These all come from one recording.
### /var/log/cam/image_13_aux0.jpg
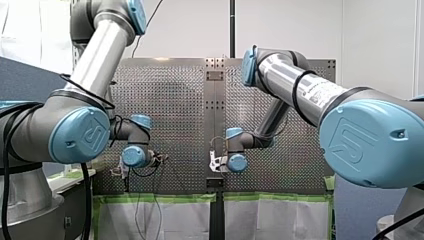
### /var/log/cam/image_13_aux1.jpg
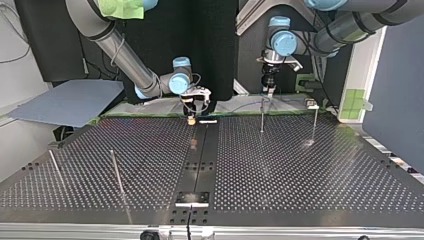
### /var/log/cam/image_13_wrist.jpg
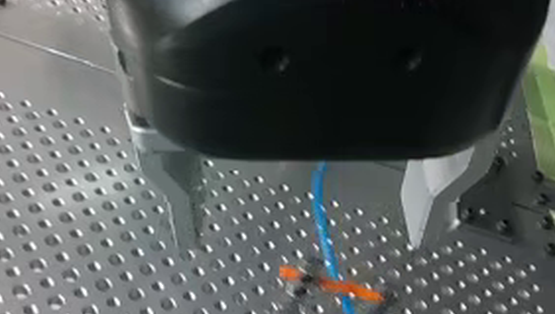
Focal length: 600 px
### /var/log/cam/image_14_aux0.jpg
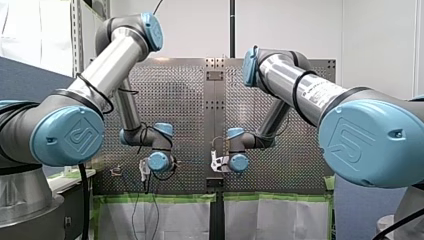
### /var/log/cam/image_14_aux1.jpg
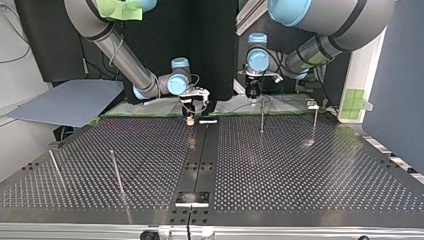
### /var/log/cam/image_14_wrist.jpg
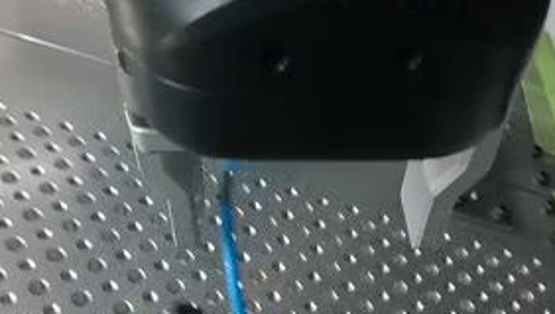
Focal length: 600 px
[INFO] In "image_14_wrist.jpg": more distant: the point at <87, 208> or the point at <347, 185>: the point at <347, 185>
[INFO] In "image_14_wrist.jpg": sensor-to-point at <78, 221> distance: 0.306 m
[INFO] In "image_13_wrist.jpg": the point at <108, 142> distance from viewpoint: 0.438 m
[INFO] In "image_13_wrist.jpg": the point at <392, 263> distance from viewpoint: 0.422 m
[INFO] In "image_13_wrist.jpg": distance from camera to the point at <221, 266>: 0.383 m
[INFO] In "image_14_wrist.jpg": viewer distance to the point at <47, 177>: 0.321 m
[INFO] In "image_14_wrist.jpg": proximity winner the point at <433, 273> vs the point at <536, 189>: the point at <433, 273>
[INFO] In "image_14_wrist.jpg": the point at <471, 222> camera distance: 0.387 m
